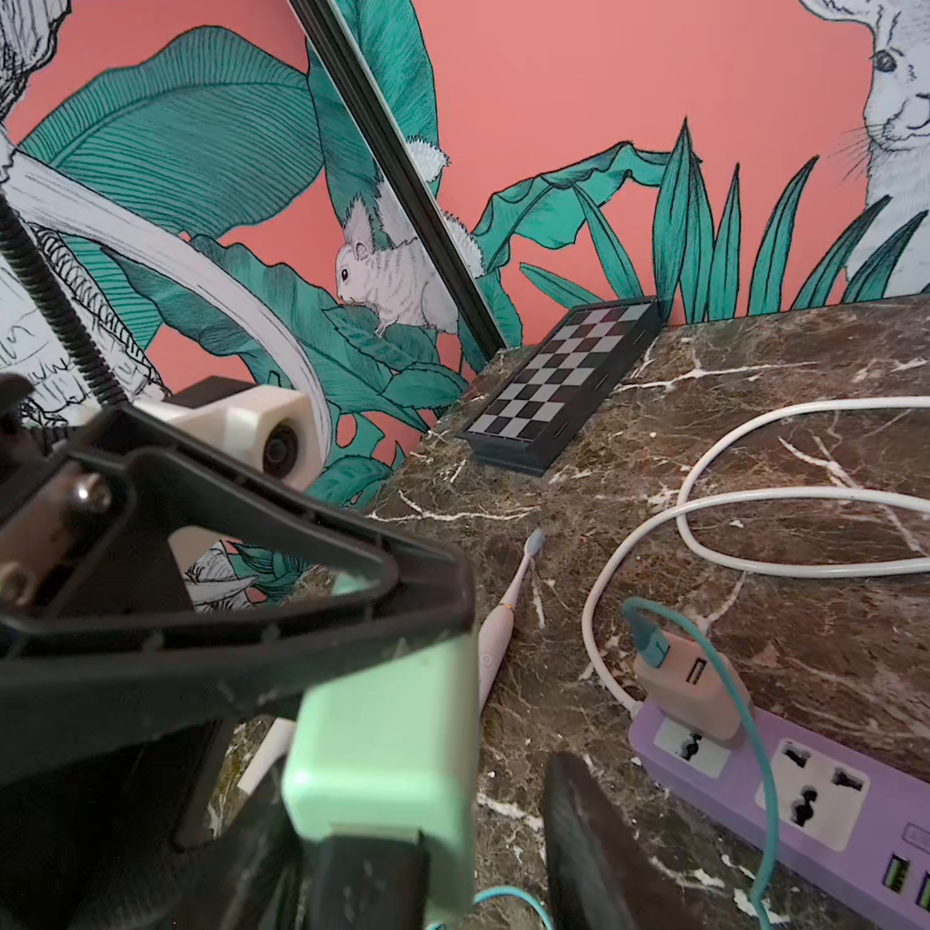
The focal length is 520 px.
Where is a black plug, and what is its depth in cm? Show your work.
Pixel: (367, 878)
Opposite edges: (304, 880), (427, 880)
Size in pixels = 427 - 304 = 123 px
Real size: about 1.6 cm
Distance = focal length * real size / size in pixels = 520 * 1.6 / 123 = 6.8 cm
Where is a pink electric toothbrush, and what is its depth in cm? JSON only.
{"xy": [495, 638], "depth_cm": 39.5}
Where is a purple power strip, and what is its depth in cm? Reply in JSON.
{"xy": [849, 814], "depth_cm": 21.2}
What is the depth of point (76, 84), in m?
0.510
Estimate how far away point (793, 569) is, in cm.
31.8
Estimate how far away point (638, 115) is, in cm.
49.2
